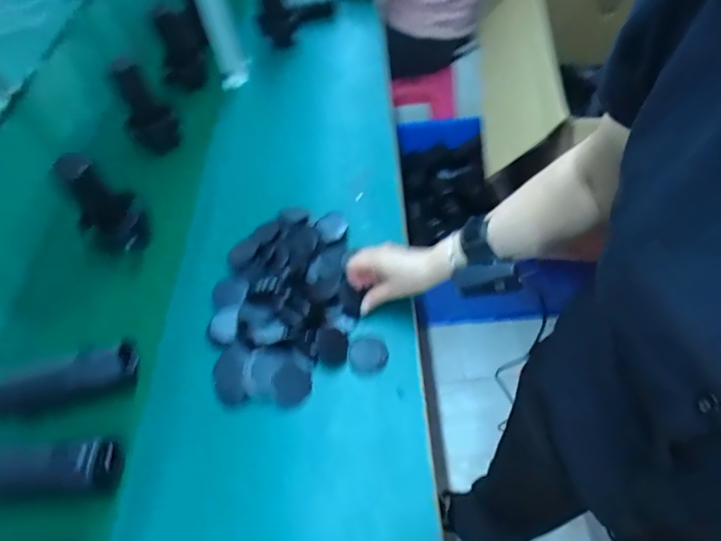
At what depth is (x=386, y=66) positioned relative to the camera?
1.483 meters

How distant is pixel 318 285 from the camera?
0.633 metres

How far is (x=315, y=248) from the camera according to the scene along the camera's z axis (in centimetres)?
67.8

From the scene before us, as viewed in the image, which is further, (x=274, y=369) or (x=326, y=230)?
(x=326, y=230)

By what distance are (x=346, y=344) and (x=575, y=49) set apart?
1.184m

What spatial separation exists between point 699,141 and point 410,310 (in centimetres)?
42.1

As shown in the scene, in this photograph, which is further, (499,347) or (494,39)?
(499,347)

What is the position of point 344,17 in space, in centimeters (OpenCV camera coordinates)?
(-4.8, -74.9, 136.8)

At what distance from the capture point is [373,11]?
1.439 metres

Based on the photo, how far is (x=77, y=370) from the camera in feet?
1.892

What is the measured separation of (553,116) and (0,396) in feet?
4.325

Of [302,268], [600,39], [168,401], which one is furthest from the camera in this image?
[600,39]

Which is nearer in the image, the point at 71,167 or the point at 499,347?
the point at 71,167

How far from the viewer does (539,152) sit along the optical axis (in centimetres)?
86.6

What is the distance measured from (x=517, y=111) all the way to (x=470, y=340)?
2.212 ft

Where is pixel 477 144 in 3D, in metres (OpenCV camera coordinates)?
(0.390, -0.419, 1.542)

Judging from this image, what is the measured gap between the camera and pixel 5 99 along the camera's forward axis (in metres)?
1.059

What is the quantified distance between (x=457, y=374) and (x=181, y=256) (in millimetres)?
892

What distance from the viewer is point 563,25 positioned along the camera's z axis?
1260 millimetres

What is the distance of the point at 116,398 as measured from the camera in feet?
1.927

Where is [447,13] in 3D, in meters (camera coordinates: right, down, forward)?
(0.266, -0.783, 1.411)

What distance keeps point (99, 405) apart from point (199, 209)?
72.5 centimetres

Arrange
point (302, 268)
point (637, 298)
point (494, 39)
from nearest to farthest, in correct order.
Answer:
point (637, 298) → point (302, 268) → point (494, 39)
